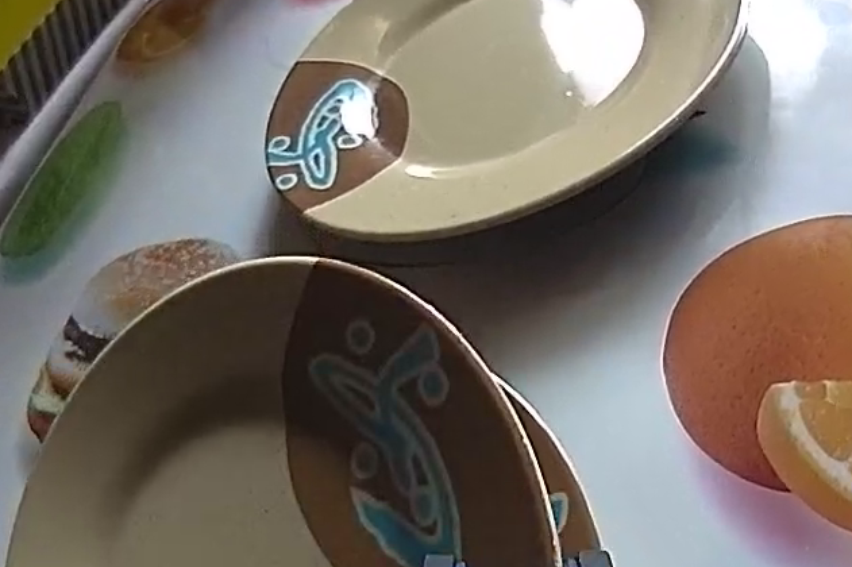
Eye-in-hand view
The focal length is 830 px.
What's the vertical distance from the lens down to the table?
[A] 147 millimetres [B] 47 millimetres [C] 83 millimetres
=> A
